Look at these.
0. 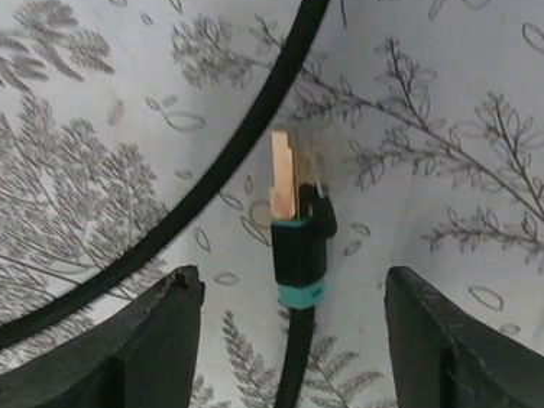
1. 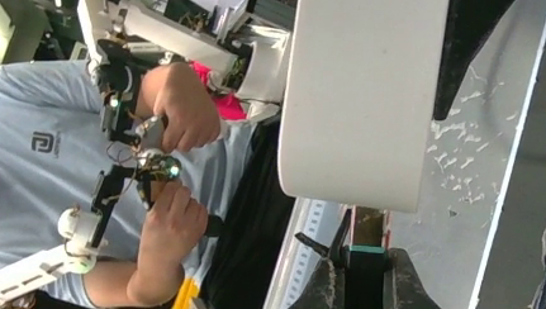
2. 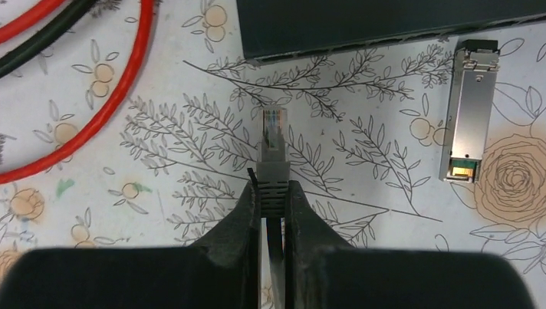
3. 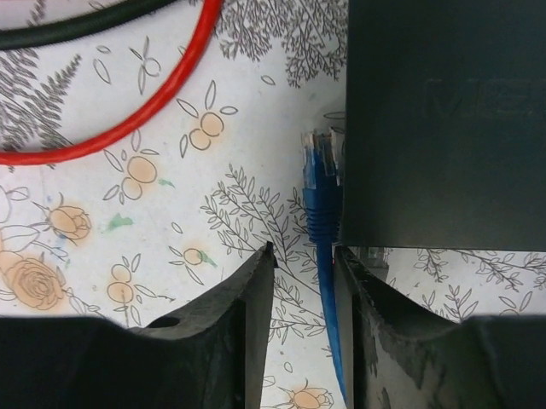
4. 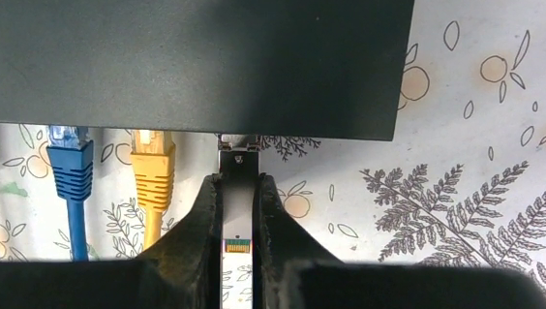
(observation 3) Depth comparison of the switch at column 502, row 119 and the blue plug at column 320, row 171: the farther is the blue plug.
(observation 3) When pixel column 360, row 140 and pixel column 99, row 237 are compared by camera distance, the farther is pixel column 99, row 237.
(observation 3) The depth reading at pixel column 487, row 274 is 5.8 inches.
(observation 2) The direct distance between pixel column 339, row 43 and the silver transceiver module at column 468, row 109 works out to 2.4 inches.
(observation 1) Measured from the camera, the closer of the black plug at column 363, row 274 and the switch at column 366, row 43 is the switch.
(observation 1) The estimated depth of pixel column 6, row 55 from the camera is 200.2 inches.
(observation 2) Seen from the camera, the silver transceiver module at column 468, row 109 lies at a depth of 5.3 inches.
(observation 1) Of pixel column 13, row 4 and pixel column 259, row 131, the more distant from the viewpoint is pixel column 13, row 4.
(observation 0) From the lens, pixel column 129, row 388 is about 3.4 inches away.
